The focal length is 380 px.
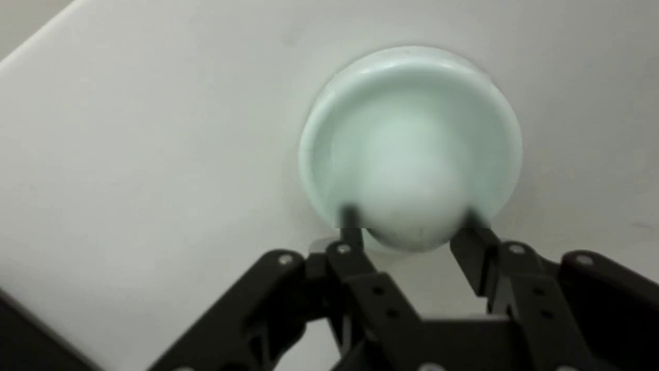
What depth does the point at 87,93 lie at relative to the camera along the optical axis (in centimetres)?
19.1

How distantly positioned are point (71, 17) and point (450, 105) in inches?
6.73

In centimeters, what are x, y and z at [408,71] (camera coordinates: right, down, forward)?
(3.1, -4.5, 15.3)

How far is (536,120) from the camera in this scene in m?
0.177

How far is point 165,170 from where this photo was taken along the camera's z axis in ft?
0.690

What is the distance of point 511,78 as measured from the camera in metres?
0.169

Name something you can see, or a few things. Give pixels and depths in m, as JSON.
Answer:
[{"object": "white counter", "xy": [153, 156], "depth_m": 0.206}]

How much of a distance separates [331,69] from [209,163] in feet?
0.271

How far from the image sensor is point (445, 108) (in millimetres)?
160

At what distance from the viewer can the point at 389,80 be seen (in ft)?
0.511

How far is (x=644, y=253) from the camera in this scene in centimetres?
21.1

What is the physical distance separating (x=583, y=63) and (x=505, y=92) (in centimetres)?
3.2

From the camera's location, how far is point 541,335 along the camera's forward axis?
79 millimetres

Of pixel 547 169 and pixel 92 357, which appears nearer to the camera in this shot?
pixel 547 169

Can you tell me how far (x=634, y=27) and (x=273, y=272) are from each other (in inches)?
6.73

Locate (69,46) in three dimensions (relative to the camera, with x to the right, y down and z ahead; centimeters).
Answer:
(-12.0, -6.4, 18.0)

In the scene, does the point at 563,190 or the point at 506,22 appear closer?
the point at 506,22

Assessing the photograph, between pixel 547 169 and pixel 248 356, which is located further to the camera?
pixel 547 169
